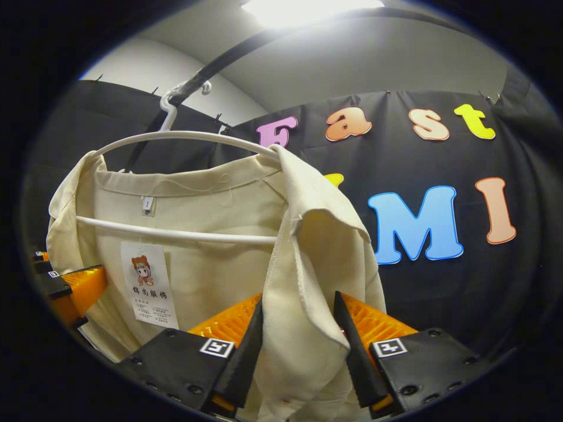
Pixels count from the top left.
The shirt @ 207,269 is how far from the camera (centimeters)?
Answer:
14.1 centimeters
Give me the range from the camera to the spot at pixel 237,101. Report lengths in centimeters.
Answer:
223.2 centimeters
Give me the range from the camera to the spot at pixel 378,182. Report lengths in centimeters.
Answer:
63.7 centimeters
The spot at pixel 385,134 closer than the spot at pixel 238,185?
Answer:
Nope
